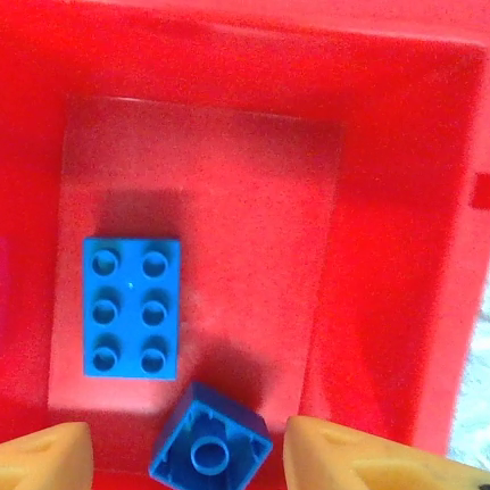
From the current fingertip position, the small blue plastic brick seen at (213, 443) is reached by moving 0.9 cm to the right, 4.6 cm down and 4.3 cm forward.
